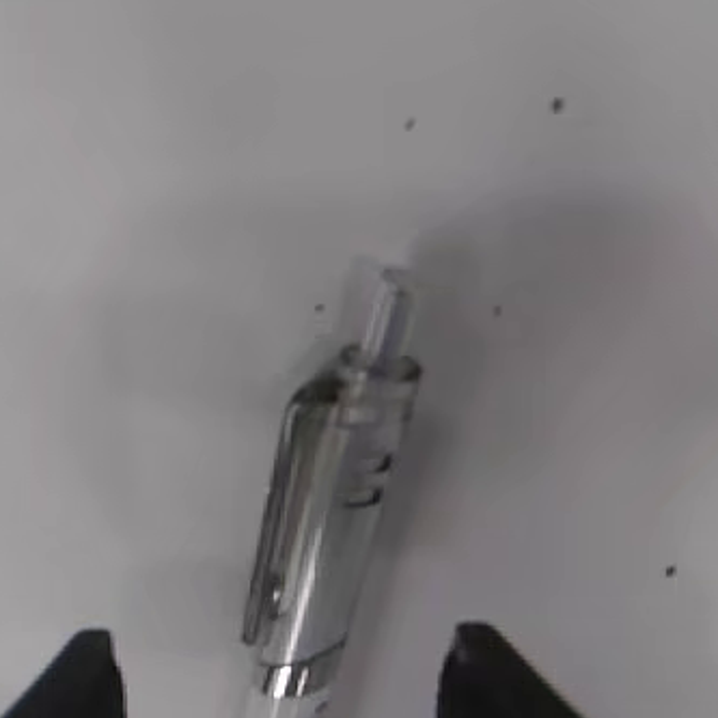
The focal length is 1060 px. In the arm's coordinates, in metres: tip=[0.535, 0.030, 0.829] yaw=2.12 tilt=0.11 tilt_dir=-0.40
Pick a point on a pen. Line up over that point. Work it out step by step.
Pen: at (346, 423)
Going straight down, the gripper lands at: (288, 545)
Gap right in the image ≈ 0.007 m
Gap up in the image ≈ 0.018 m
Image right, in the arm's axes = (cos(yaw), sin(yaw)) = (cos(2.12), sin(2.12)) = (-0.522, 0.853)
Image up, in the arm's axes = (-sin(yaw), cos(yaw)) = (-0.853, -0.522)
Move = gap right × image right + gap up × image up = 0.007 × (-0.522, 0.853) + 0.018 × (-0.853, -0.522) = (-0.019, -0.003) m
Goal = tip + move = (0.535, 0.030) + (-0.019, -0.003) = (0.516, 0.027) m
Length of the move = √((-0.019)² + (-0.003)²) = 0.019 m
Lined up to begin with (within 0.02 m)? 0.019 < 0.02, so yes
